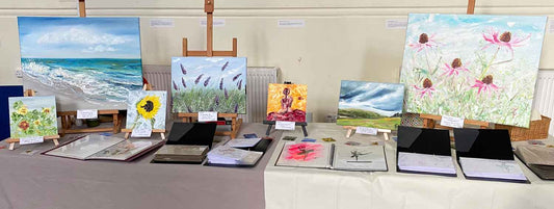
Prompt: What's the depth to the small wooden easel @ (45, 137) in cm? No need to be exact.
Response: 202

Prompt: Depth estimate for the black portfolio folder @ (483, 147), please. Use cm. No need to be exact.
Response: 184

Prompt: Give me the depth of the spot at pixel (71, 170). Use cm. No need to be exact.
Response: 182

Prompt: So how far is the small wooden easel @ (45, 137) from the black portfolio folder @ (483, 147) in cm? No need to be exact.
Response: 205

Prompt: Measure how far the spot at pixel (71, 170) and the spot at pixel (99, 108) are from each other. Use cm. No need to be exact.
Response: 51

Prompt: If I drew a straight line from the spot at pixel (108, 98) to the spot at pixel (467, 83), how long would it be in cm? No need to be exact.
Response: 187

